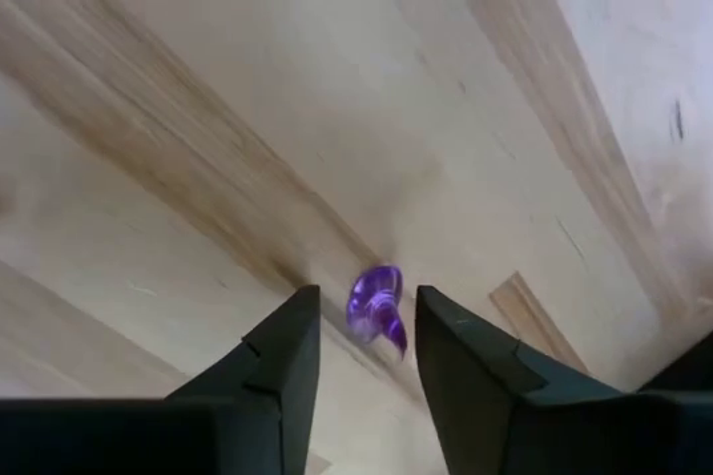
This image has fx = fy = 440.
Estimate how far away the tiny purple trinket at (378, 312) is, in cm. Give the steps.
True size ≈ 1.4 cm
Endpoints: (346, 315), (397, 311)
Size in pixels = √((397 - 346)² + (315 - 311)²) = 51 px
Depth = focal length × true size / size in pixels = 440 × 1.4 / 51 = 12.1 cm
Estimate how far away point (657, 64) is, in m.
0.114
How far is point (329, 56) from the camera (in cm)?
9.2
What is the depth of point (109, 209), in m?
0.094
